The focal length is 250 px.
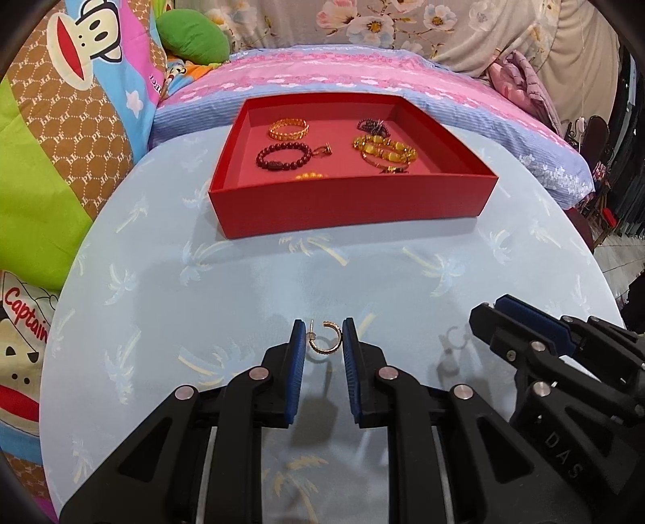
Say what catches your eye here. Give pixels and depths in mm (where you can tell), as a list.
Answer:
- gold chain-link bangle [288, 128]
- dark red beaded bracelet [284, 156]
- yellow beaded bracelet [385, 148]
- post [312, 328]
- pale blue palm-print cloth [169, 315]: 149 mm

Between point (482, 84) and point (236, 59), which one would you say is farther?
point (482, 84)

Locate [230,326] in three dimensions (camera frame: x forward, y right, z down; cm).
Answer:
(14.7, -5.9, 4.1)

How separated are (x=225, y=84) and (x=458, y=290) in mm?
571

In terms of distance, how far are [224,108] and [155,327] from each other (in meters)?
0.388

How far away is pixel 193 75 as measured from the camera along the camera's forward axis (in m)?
0.485

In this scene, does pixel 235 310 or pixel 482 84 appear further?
pixel 482 84

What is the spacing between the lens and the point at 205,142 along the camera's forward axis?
1.008ft

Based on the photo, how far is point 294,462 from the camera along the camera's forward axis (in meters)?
0.100

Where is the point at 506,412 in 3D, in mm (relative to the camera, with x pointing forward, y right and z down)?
(107, 122, 99)

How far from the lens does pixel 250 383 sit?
0.216 ft

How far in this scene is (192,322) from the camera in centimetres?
14.7

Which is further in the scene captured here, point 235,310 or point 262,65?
point 262,65

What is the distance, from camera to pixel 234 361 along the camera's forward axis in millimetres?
134

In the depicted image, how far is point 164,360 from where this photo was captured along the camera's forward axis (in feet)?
0.424

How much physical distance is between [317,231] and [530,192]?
1.049 feet

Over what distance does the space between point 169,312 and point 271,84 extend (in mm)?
435

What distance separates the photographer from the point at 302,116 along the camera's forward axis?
326 millimetres
